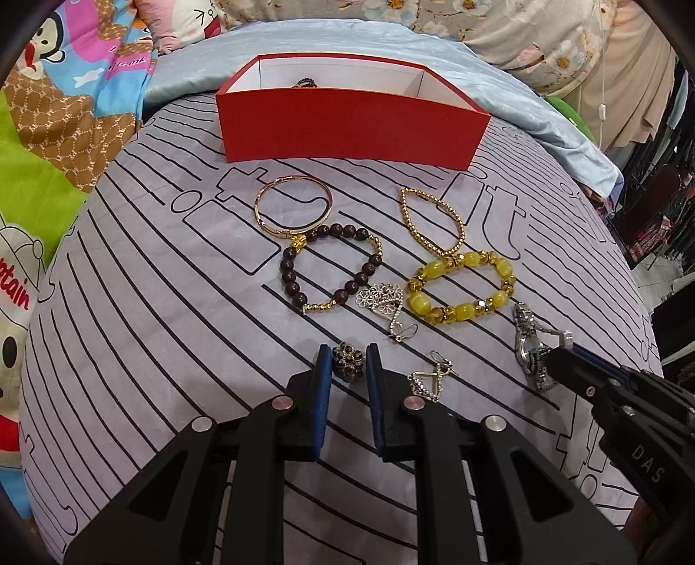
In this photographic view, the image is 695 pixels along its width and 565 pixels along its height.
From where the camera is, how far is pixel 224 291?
13.9 cm

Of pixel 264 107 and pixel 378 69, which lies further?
pixel 378 69

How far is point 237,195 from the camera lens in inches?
7.03

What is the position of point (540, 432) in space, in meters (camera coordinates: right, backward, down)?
(0.117, -0.112, 0.091)

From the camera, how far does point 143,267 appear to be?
0.138 meters

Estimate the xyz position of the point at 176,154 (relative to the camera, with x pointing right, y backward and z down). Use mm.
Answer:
(-168, -201, -126)

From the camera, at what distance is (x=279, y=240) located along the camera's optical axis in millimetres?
161

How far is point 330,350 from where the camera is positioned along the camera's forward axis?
12.0 centimetres

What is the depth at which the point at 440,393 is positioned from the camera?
0.120 meters

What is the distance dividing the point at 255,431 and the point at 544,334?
0.602 feet

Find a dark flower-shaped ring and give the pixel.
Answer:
(348, 357)

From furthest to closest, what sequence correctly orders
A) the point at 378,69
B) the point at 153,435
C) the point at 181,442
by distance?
the point at 378,69, the point at 153,435, the point at 181,442

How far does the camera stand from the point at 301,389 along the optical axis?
90mm

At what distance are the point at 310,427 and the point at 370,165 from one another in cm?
20.0

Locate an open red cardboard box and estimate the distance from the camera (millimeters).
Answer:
(348,126), 185 millimeters

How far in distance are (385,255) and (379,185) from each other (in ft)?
0.218

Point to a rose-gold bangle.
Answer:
[293,207]

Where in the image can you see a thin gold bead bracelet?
[432,222]

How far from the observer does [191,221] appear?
0.161 metres

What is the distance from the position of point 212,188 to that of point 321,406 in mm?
179

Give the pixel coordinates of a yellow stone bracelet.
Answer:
[463, 287]

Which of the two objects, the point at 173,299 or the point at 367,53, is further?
the point at 367,53
